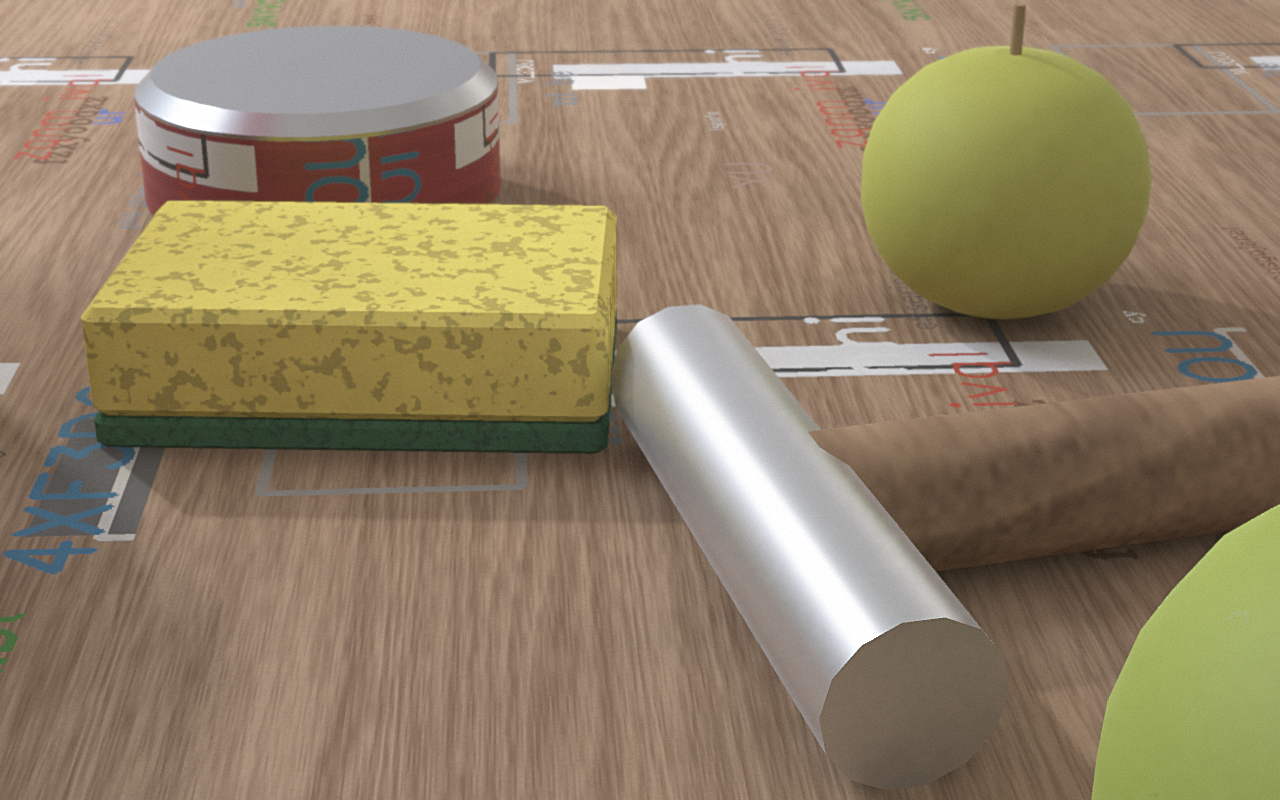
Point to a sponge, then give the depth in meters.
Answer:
(359, 328), 0.339 meters

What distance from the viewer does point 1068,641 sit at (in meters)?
0.294

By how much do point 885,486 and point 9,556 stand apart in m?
0.143

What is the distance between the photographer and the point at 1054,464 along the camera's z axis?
11.86 inches

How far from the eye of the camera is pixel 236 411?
34.7 centimetres

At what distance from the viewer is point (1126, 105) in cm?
39.1

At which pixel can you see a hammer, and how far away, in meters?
(949,492), 0.296 meters

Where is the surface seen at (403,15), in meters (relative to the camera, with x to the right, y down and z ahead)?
(-0.079, -0.128, 0.643)

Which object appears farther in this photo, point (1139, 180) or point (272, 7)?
point (272, 7)

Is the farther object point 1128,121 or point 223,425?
point 1128,121

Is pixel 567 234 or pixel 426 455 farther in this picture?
pixel 567 234

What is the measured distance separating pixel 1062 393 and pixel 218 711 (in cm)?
18.0

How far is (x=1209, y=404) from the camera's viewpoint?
1.024ft

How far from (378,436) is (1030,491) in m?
0.119

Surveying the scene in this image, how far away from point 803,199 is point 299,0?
25.7 centimetres

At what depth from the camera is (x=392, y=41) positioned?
1.563 ft

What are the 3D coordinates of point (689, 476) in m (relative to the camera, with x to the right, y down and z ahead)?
(0.008, 0.012, 0.305)

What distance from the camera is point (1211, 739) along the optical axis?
0.578 ft

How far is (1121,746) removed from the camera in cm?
19.0
